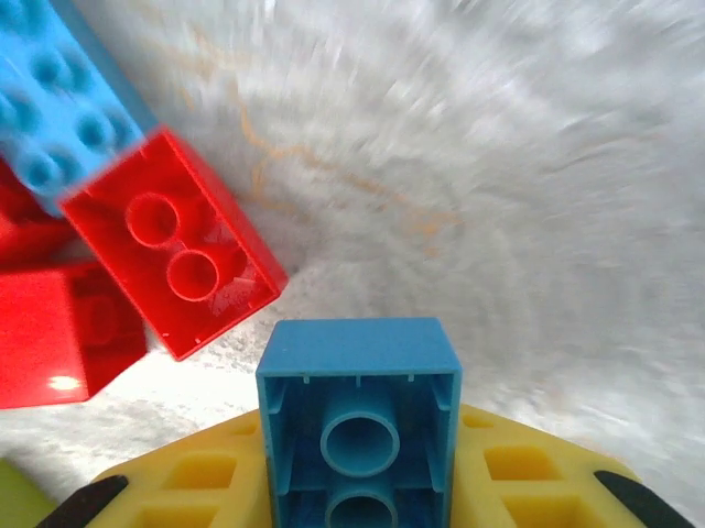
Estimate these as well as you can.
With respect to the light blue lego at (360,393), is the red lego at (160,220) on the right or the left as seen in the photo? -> left
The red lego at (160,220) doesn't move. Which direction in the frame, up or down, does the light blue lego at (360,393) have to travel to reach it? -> up
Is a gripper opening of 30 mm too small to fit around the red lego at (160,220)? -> Yes.
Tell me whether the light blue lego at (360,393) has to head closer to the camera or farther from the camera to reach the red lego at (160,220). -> farther
